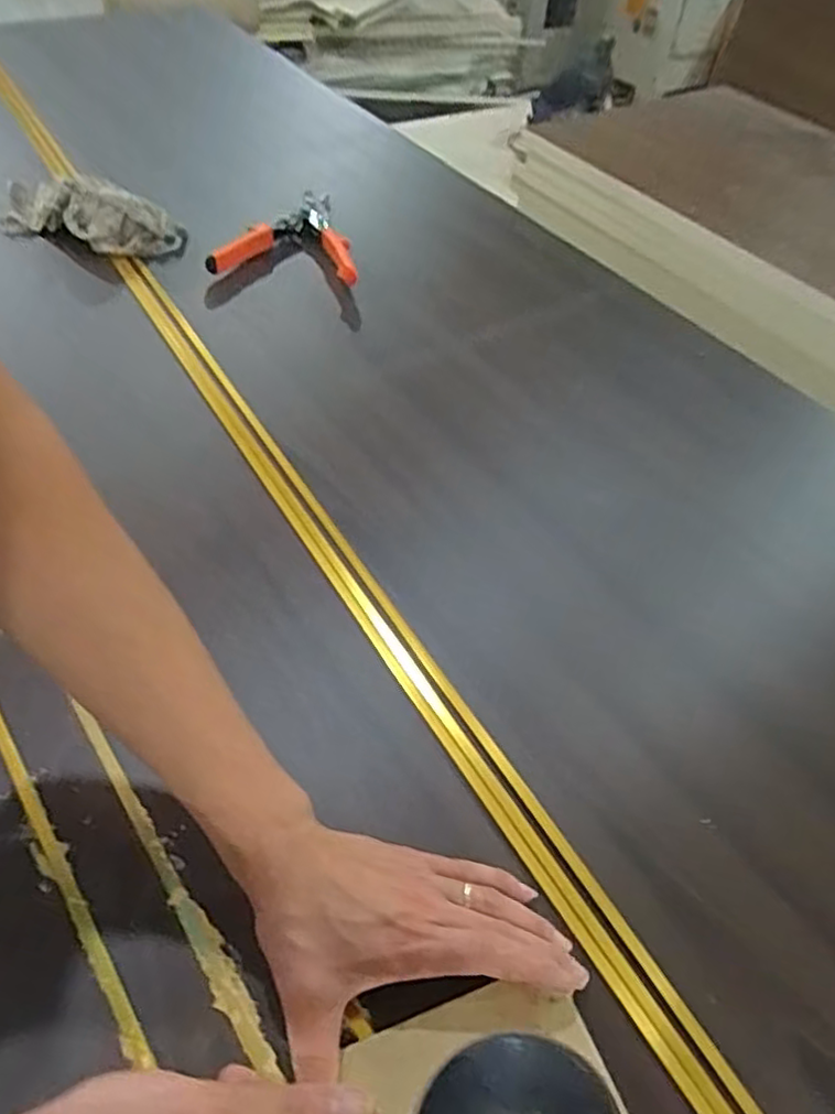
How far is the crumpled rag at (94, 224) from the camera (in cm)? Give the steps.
Edges: (8, 194), (188, 238)
Real size: about 21.9 cm
Size in pixels = sqrt((188 - 8)^2 + (238 - 194)^2) = 185 px
Focal length: about 720 px
Distance = focal length * real size / size in pixels = 720 * 21.9 / 185 = 85.2 cm
